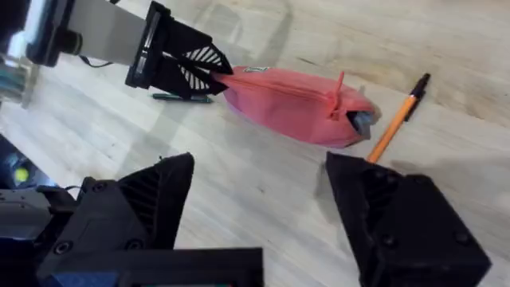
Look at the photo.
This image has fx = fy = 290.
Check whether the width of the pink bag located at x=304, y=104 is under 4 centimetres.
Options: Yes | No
No
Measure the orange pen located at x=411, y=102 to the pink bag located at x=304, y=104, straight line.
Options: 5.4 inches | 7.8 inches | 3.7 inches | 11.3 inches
5.4 inches
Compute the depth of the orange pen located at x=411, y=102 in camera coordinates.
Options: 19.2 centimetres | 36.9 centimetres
36.9 centimetres
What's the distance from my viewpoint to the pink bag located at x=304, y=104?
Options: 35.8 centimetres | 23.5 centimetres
35.8 centimetres
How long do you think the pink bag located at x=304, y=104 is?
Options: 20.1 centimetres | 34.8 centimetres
20.1 centimetres
